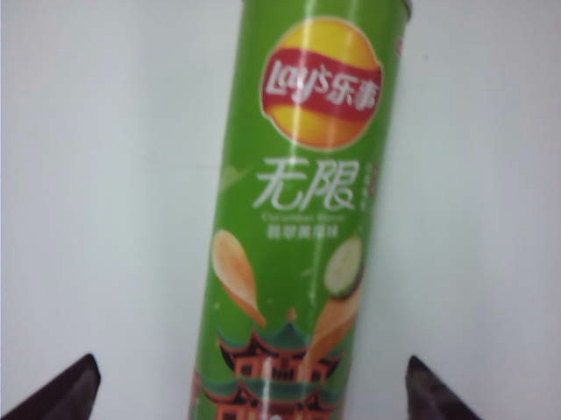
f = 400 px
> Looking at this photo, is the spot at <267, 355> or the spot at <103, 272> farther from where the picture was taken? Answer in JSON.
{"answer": "spot at <103, 272>"}
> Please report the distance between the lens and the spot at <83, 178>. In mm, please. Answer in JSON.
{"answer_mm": 225}
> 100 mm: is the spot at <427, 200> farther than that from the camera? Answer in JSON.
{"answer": true}
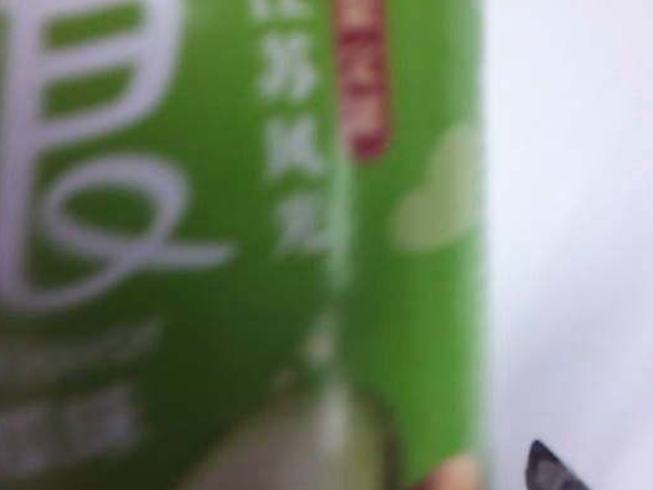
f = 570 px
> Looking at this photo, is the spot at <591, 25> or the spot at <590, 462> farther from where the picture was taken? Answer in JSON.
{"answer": "spot at <590, 462>"}
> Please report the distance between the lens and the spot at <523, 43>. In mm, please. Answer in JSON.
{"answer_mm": 102}
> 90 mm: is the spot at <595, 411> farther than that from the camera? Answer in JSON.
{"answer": true}
